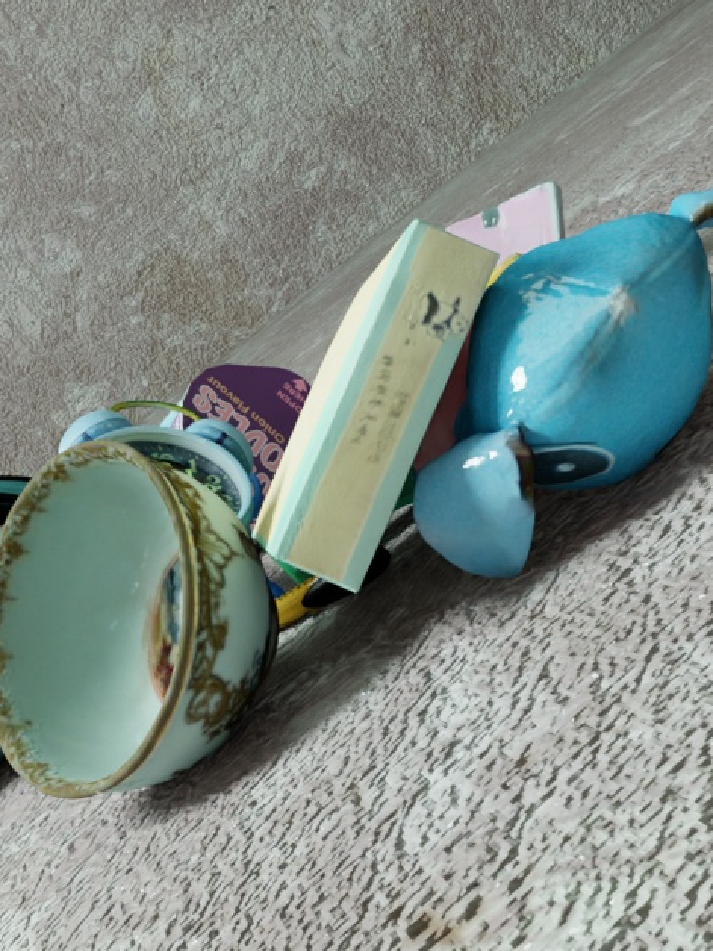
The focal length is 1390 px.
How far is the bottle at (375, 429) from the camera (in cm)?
74.6
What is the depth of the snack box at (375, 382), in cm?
62.2
